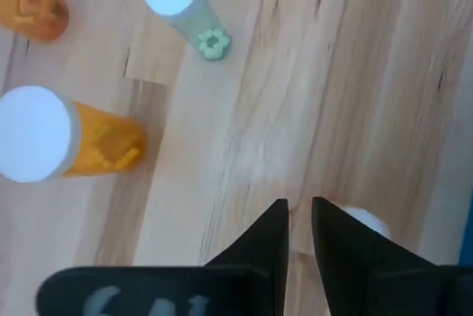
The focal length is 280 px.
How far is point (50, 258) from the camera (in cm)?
19.5
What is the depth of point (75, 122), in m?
0.126
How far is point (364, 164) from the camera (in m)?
0.171
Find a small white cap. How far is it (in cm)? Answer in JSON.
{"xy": [34, 118], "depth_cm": 12.3}
